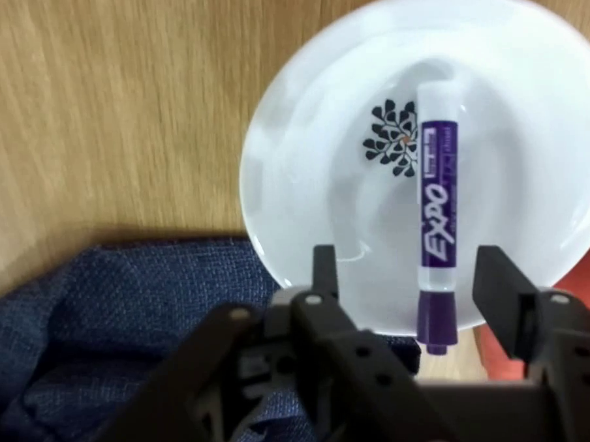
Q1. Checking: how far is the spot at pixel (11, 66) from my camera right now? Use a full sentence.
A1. The camera is separated from the spot at pixel (11, 66) by 22.7 centimeters.

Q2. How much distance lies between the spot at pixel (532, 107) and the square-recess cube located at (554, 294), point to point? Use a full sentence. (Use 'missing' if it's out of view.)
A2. missing

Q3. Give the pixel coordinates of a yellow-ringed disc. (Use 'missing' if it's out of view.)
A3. missing

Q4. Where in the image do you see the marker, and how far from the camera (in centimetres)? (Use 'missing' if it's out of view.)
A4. (438, 201), 18.4 centimeters

